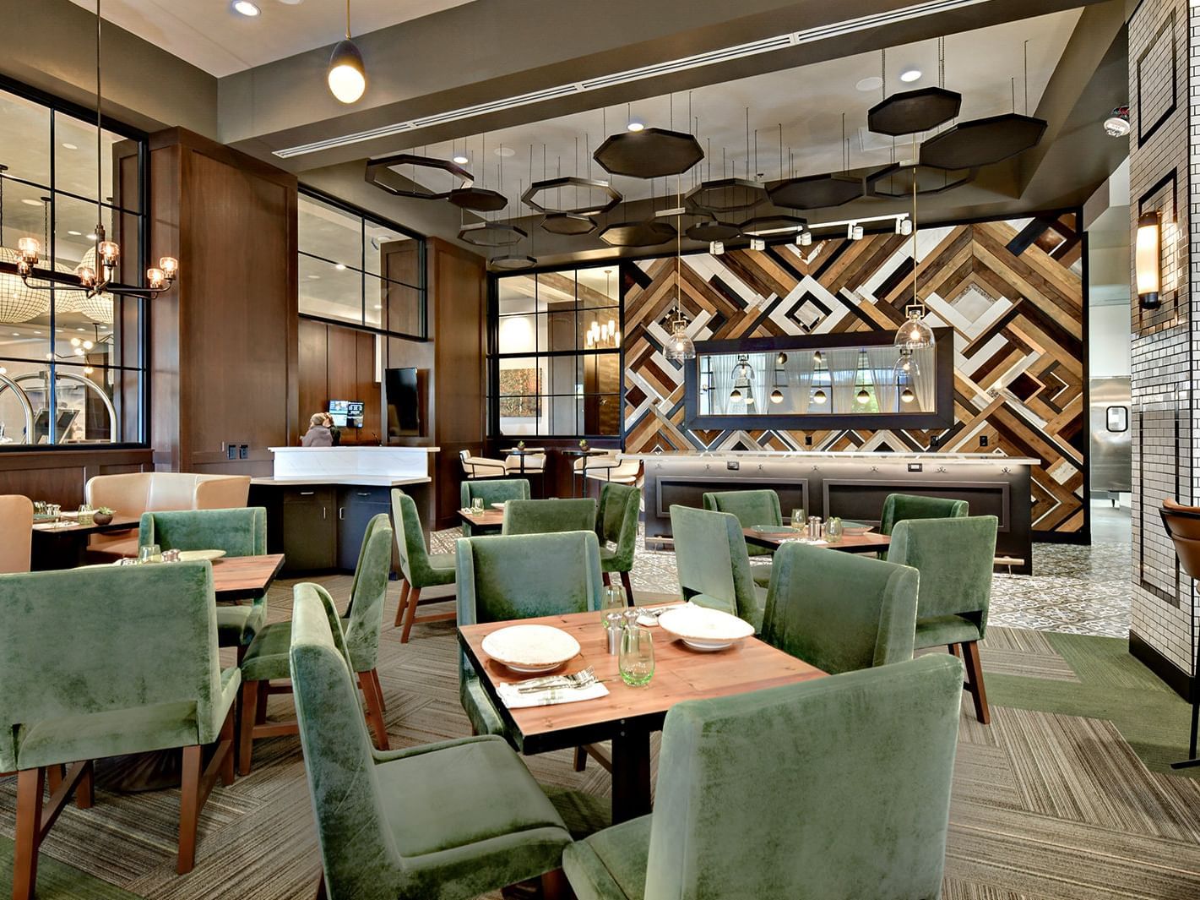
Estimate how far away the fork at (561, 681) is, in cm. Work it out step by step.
Edges: (517, 690), (595, 675)
True size ≈ 18.8 cm
Size in the image = sqrt((595 - 517)^2 + (690 - 675)^2) = 79 px
Focal length ≈ 660 px
Depth = focal length * true size / size in the image = 660 * 18.8 / 79 = 157.1 cm
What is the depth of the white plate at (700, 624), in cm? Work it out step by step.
Edges: (660, 614), (752, 636)
True size ≈ 27.6 cm
Size in the image = sqrt((752 - 660)^2 + (636 - 614)^2) = 95 px
Depth = focal length * true size / size in the image = 660 * 27.6 / 95 = 191.7 cm
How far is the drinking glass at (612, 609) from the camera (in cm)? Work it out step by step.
Edges: (604, 586), (607, 628)
True size ≈ 12.7 cm
Size in the image = sqrt((607 - 604)^2 + (628 - 586)^2) = 42 px
Depth = focal length * true size / size in the image = 660 * 12.7 / 42 = 199.6 cm
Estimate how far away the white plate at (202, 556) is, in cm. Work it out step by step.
Edges: (178, 555), (225, 555)
True size ≈ 20.9 cm
Size in the image = 225 - 178 = 47 px
Depth = focal length * true size / size in the image = 660 * 20.9 / 47 = 293.5 cm
